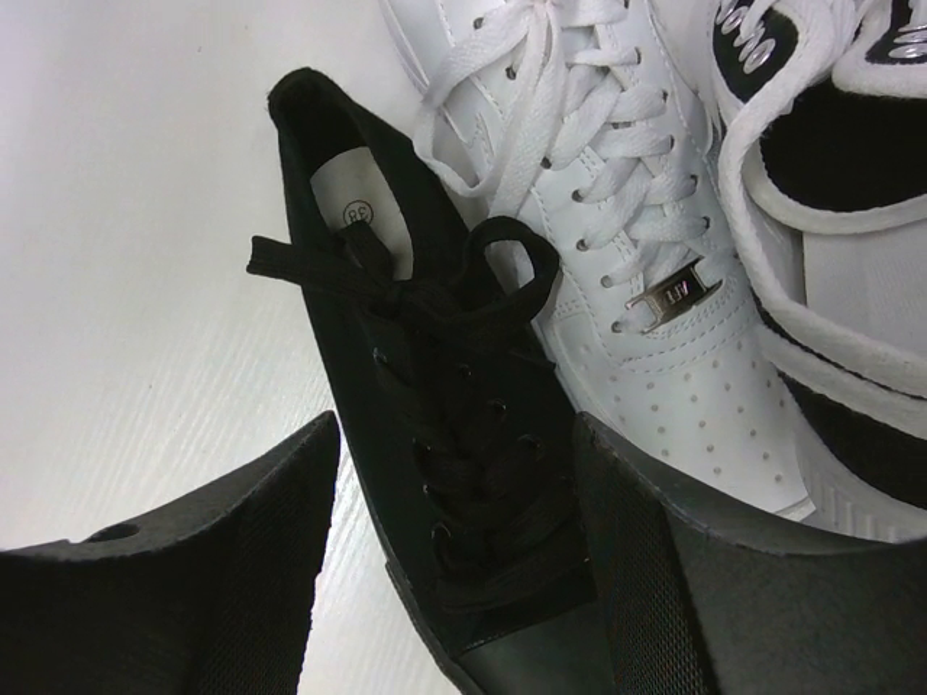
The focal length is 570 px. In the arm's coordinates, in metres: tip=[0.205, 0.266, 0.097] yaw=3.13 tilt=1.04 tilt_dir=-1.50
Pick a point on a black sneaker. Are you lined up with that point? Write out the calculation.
Black sneaker: at (455, 411)
Where the gripper would land if lowered vertically: (469, 430)
Error right in the picture ≈ -0.004 m
Error up in the picture ≈ 0.006 m
Picture right, in the arm's axes = (cos(yaw), sin(yaw)) = (cos(3.13), sin(3.13)) = (-1.000, 0.012)
Picture up, in the arm's axes = (-sin(yaw), cos(yaw)) = (-0.012, -1.000)
Move = error right × picture right + error up × picture up = -0.004 × (-1.000, 0.012) + 0.006 × (-0.012, -1.000) = (0.004, -0.006) m
Goal = tip + move = (0.205, 0.266) + (0.004, -0.006) = (0.209, 0.260) m
Length of the move = √(0.004² + (-0.006)²) = 0.007 m
Lined up (within 0.02 m)? 0.007 < 0.02, so yes
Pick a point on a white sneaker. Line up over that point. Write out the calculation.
White sneaker: at (584, 136)
Where the gripper would land if lowered vertically: (469, 430)
Error right in the picture ≈ 0.037 m
Error up in the picture ≈ 0.076 m
Picture right, in the arm's axes = (cos(yaw), sin(yaw)) = (cos(3.13), sin(3.13)) = (-1.000, 0.012)
Picture up, in the arm's axes = (-sin(yaw), cos(yaw)) = (-0.012, -1.000)
Move = error right × picture right + error up × picture up = 0.037 × (-1.000, 0.012) + 0.076 × (-0.012, -1.000) = (-0.038, -0.076) m
Goal = tip + move = (0.205, 0.266) + (-0.038, -0.076) = (0.167, 0.190) m
Length of the move = √((-0.038)² + (-0.076)²) = 0.085 m
Lined up to begin with (within 0.02 m)? 0.085 ≥ 0.02, so no
